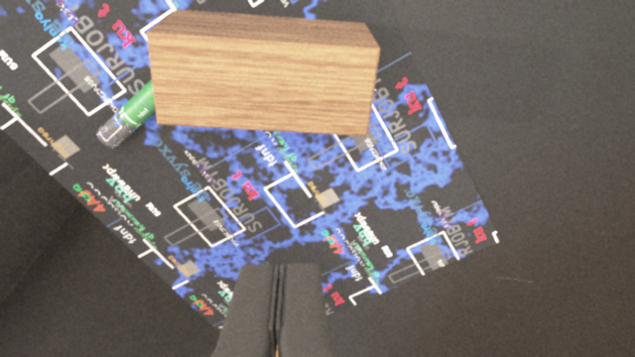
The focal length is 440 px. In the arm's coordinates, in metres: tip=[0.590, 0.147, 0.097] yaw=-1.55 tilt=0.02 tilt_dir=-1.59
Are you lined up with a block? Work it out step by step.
Block: pixel (263, 72)
Going straight down, the gripper lands at: (290, 92)
Error right in the picture ≈ -0.015 m
Error up in the picture ≈ 0.012 m
Picture right, in the arm's axes = (cos(yaw), sin(yaw)) = (cos(-1.55), sin(-1.55)) = (0.021, -1.000)
Picture up, in the arm's axes = (-sin(yaw), cos(yaw)) = (1.000, 0.021)
Move = error right × picture right + error up × picture up = -0.015 × (0.021, -1.000) + 0.012 × (1.000, 0.021) = (0.012, 0.015) m
Goal = tip + move = (0.590, 0.147) + (0.012, 0.015) = (0.602, 0.162) m
Distance to move = √(0.012² + 0.015²) = 0.019 m
Lined up (within 0.02 m)? 0.019 < 0.02, so yes
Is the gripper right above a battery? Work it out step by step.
Battery: pixel (128, 117)
Going straight down, the gripper lands at: (290, 92)
Error right in the picture ≈ -0.121 m
Error up in the picture ≈ -0.036 m
Picture right, in the arm's axes = (cos(yaw), sin(yaw)) = (cos(-1.55), sin(-1.55)) = (0.021, -1.000)
Picture up, in the arm's axes = (-sin(yaw), cos(yaw)) = (1.000, 0.021)
Move = error right × picture right + error up × picture up = -0.121 × (0.021, -1.000) + (-0.036) × (1.000, 0.021) = (-0.039, 0.120) m
Goal = tip + move = (0.590, 0.147) + (-0.039, 0.120) = (0.551, 0.267) m
Distance to move = √((-0.039)² + 0.120²) = 0.126 m
Lined up (within 0.02 m)? 0.126 ≥ 0.02, so no
